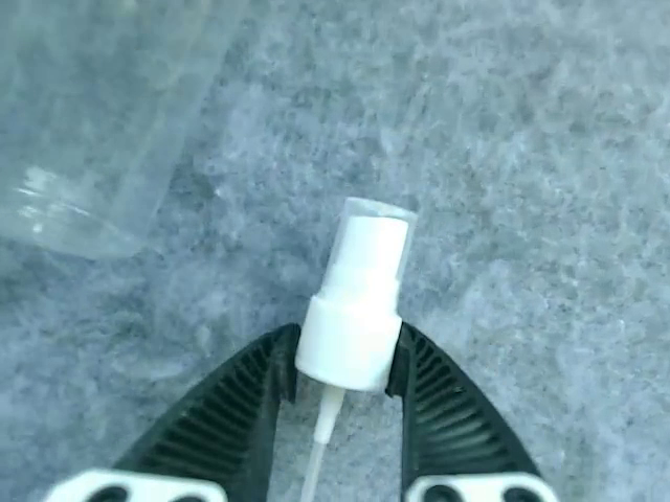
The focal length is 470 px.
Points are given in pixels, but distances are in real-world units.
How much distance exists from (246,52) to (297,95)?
0.016m

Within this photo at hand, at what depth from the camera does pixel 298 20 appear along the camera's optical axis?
122mm

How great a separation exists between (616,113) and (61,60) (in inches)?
5.81

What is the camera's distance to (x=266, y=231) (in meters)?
0.124

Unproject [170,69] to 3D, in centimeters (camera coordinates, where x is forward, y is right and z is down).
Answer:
(11.8, -4.4, -4.6)

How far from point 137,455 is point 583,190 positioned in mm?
127

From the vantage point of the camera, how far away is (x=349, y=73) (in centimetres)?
12.4

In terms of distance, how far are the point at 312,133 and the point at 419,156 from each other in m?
0.029

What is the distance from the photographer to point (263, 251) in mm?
124

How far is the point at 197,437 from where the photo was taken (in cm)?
8.6

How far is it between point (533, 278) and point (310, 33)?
3.56 inches

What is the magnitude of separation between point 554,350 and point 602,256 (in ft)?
0.100

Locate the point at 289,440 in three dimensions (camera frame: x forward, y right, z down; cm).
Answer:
(13.0, -1.6, 5.2)

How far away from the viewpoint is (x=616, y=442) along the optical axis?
0.142 m

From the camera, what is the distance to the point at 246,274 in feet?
0.407

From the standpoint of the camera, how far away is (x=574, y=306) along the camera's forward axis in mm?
137

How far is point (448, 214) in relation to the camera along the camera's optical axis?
130 millimetres

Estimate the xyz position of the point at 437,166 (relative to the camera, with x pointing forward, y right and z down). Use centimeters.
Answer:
(12.9, 2.4, -2.3)

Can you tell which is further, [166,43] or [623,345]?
[623,345]
